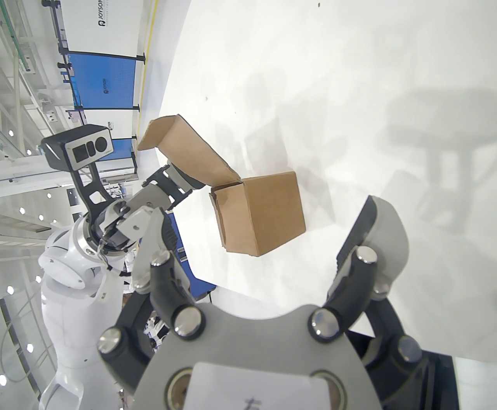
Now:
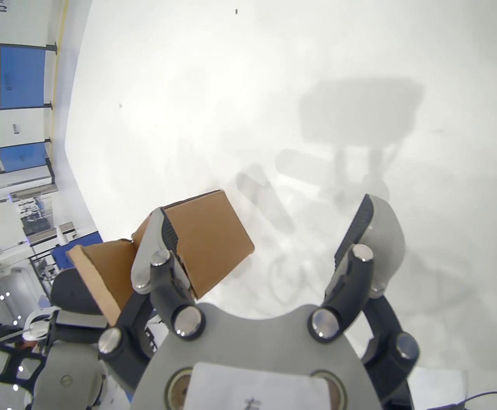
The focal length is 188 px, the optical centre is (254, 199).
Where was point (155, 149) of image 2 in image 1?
[230, 137]
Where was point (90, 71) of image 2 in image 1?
[182, 74]
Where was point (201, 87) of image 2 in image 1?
[279, 80]
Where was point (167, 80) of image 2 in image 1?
[249, 77]
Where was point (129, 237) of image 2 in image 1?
[197, 216]
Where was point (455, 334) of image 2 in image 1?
out of view
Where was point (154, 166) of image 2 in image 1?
[228, 152]
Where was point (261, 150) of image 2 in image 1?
[333, 133]
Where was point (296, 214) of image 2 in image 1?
[363, 194]
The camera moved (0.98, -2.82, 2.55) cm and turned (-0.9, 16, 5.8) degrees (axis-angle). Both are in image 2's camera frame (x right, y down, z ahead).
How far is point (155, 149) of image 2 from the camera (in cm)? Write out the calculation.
Match in image 1: (230, 137)
Lens distortion: too large to triangulate
Depth ~ 26.9 cm
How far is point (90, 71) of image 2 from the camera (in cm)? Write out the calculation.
Match in image 1: (182, 74)
Lens distortion: too large to triangulate
Depth ~ 32.4 cm
